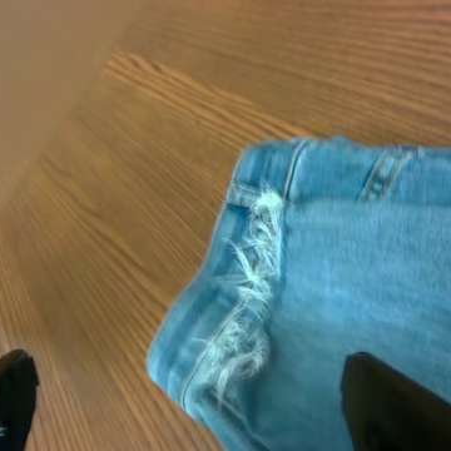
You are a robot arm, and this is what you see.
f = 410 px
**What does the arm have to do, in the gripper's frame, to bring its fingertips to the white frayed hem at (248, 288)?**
right 3.5 centimeters, down 6.4 centimeters, forward 13.1 centimeters

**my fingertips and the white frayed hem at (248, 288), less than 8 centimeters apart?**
no

